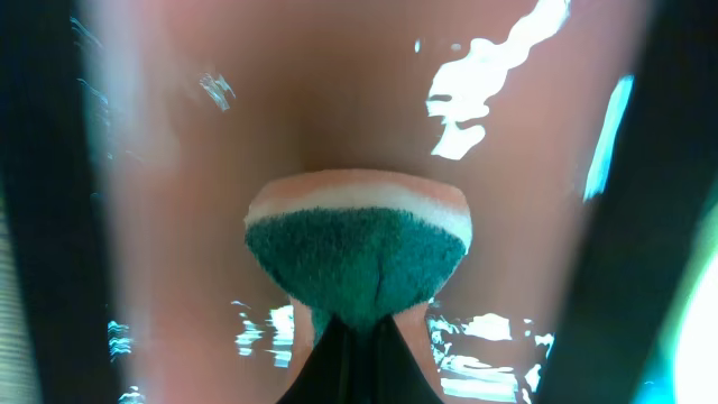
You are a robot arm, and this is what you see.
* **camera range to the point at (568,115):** 4.6 inches
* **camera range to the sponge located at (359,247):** 3.3 inches
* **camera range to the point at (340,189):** 3.7 inches
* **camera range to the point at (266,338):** 5.9 inches
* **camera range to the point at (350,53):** 4.6 inches
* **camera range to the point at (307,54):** 4.6 inches
